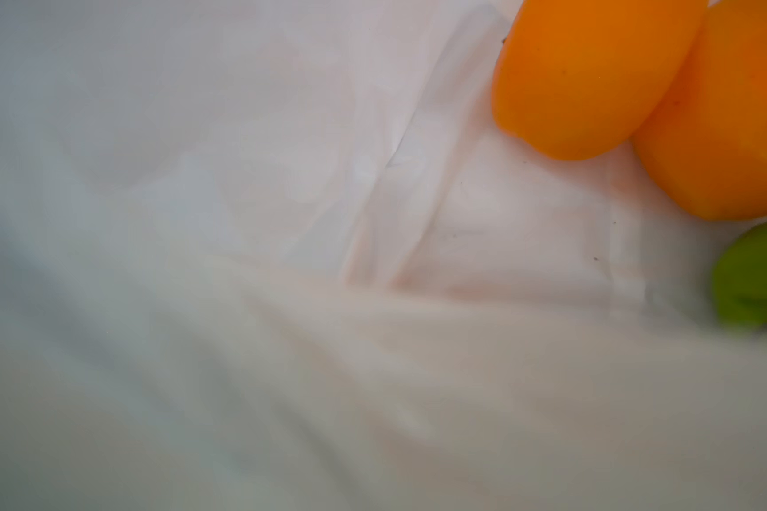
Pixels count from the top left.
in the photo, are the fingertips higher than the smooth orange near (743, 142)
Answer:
no
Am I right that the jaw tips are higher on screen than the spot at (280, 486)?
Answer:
yes
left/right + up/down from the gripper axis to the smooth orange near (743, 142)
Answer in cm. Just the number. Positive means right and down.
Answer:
(10.4, -7.4)
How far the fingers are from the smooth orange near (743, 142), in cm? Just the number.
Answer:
13.2
